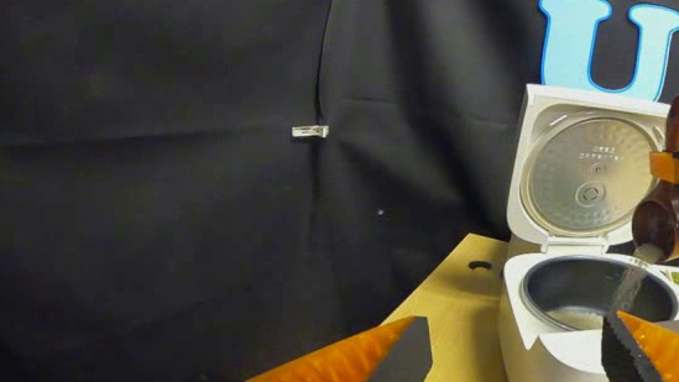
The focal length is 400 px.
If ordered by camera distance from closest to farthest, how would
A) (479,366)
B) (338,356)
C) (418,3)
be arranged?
(338,356)
(479,366)
(418,3)

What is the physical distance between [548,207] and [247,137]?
2.024ft

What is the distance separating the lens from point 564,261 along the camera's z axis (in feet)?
1.560

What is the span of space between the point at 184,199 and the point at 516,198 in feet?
2.004

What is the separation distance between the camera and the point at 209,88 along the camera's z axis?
2.393 feet

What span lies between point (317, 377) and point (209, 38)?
730 mm

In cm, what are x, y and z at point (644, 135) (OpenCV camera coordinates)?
(37.7, -7.4, 38.1)

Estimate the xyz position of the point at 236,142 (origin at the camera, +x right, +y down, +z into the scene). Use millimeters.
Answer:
(-224, -104, 819)

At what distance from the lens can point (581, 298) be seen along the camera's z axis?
1.586 ft

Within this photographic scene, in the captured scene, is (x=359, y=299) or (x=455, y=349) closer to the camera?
(x=455, y=349)

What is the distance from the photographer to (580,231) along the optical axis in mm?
491

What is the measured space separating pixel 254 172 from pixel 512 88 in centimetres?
61.3

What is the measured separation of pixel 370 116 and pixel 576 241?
606mm

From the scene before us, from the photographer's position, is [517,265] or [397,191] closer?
[517,265]

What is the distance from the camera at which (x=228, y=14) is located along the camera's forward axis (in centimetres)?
69.4

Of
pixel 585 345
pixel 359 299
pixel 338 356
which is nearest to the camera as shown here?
pixel 338 356

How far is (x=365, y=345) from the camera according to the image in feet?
0.435

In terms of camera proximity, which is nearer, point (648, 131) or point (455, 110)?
point (648, 131)

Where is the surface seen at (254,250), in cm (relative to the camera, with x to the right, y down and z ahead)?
(-21.1, 15.7, 92.1)

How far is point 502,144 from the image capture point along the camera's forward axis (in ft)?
2.706

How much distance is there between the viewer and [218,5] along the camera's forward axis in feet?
2.200

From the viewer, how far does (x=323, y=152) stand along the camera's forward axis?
1002mm

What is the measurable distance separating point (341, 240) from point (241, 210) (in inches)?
12.44
